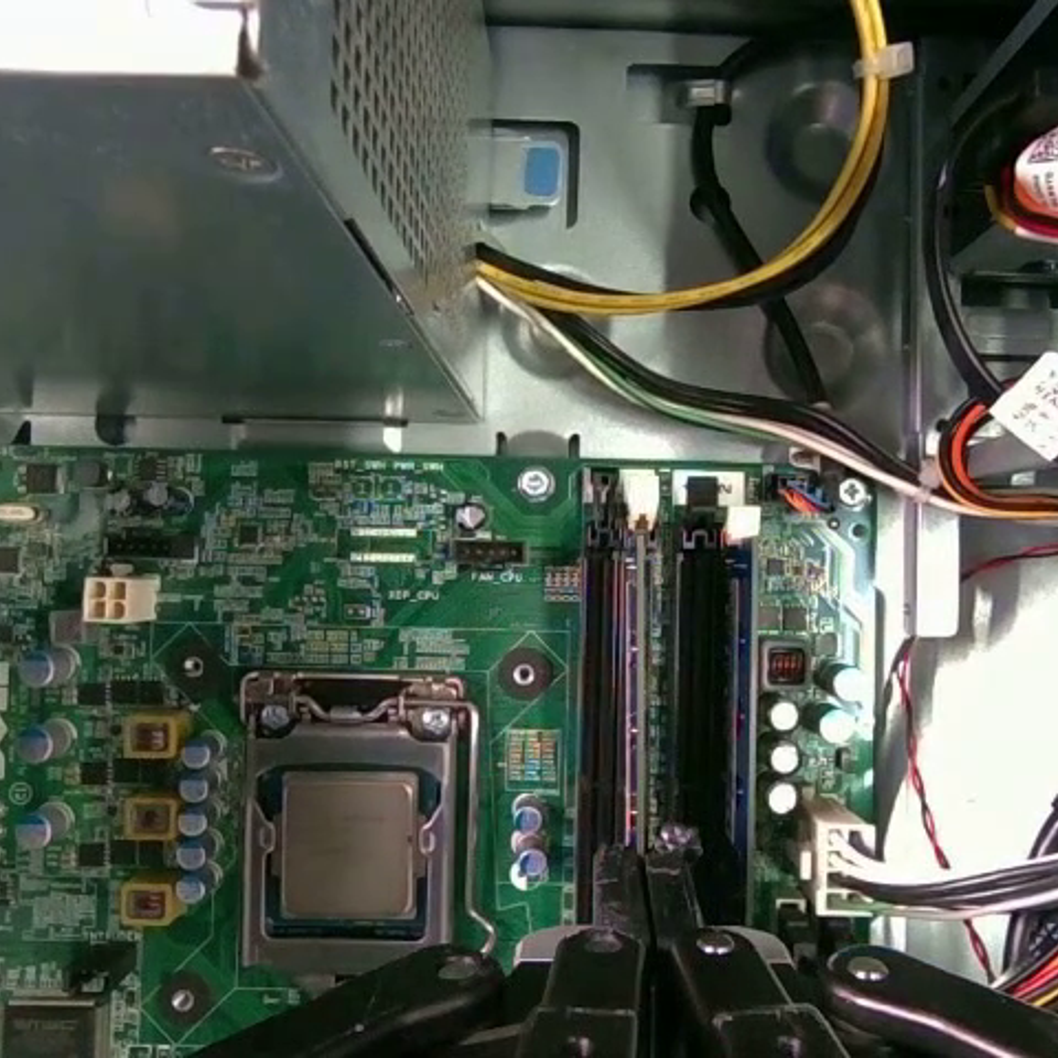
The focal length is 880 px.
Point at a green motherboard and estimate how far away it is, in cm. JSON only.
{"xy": [329, 554], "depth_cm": 19.9}
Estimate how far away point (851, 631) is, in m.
0.201
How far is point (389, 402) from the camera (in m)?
0.182
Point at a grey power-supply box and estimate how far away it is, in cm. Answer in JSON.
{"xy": [153, 245], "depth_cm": 9.3}
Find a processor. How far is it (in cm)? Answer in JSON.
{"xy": [351, 847], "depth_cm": 19.2}
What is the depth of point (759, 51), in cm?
21.3
